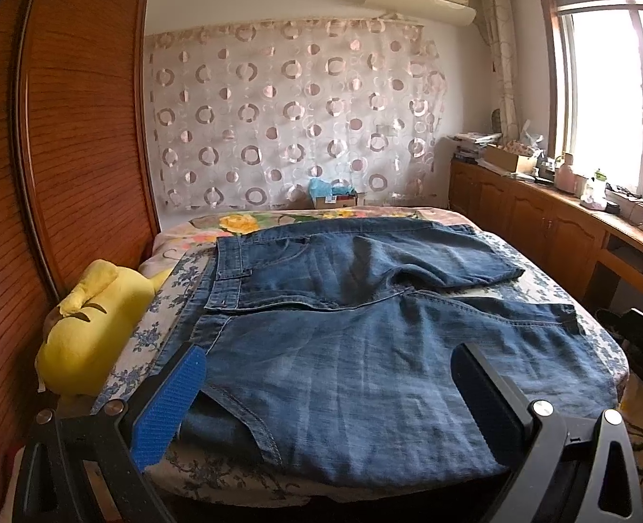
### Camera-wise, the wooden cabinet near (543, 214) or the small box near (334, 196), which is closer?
That's the wooden cabinet.

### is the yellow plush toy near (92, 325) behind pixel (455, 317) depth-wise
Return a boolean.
True

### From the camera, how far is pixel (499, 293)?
The depth is 39.1 cm.

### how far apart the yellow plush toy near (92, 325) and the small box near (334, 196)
Straight line: 178.7 cm.

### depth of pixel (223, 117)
It's roughly 185.8 cm from the lens.

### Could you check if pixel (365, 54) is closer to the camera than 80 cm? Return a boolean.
False

